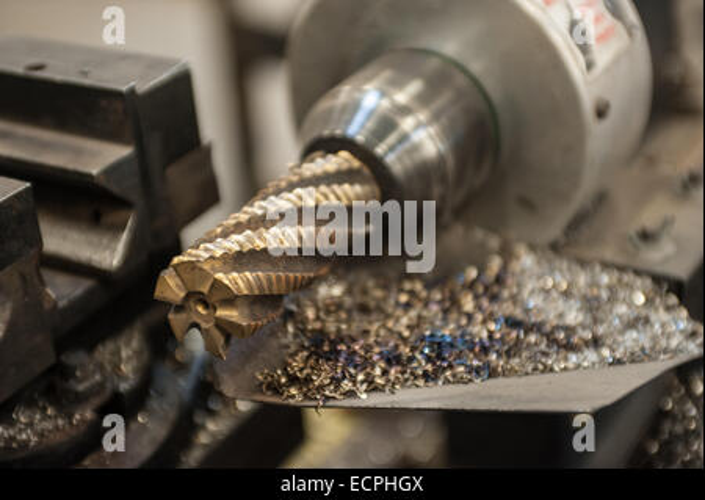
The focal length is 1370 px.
Q: distance between the point at (79, 339) and the spiral flute cutting tool near (248, 259) in inches?
Answer:
4 inches
how far is the point at (35, 402) from the point at (397, 79) in real life
Use inches.
Answer:
6 inches
Estimate depth: the spiral flute cutting tool near (248, 259). Use inches.
Answer:
16 inches
Find the distance between the point at (35, 402) and the camera. Use inches.
Answer:
18 inches
What's the camera's distance to the point at (32, 325) in inches?
Answer:
17 inches
